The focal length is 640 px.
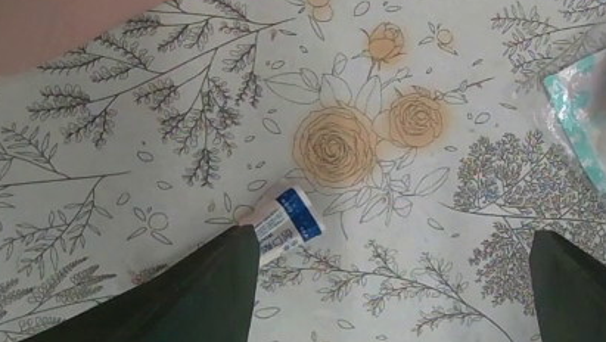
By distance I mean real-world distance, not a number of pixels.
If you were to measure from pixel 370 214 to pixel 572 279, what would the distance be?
18.9 centimetres

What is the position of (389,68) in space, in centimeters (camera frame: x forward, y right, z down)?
(30.1, 4.2, -4.9)

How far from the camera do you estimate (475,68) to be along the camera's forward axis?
0.995 ft

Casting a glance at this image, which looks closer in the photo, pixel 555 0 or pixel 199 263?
pixel 199 263

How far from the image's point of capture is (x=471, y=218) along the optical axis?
299 millimetres

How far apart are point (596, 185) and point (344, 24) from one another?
5.86 inches

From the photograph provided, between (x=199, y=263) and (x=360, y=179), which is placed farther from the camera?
(x=360, y=179)

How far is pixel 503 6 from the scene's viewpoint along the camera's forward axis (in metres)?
0.306

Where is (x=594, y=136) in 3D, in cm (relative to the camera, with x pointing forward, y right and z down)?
(30.3, 14.8, -1.8)

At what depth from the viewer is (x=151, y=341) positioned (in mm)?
92

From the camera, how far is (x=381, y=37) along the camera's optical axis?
302mm

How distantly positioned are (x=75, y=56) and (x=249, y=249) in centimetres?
18.3

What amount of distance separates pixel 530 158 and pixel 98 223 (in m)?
0.202

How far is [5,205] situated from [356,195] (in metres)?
0.150

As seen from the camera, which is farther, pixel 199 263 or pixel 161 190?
pixel 161 190

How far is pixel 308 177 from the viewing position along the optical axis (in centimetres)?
29.7

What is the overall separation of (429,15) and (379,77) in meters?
0.040

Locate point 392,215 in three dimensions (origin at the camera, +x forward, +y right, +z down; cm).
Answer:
(29.8, 4.3, 2.1)

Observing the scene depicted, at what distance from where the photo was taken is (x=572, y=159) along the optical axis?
0.994ft

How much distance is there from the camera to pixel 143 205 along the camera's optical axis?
11.53 inches

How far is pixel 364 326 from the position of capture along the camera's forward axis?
29.4 cm
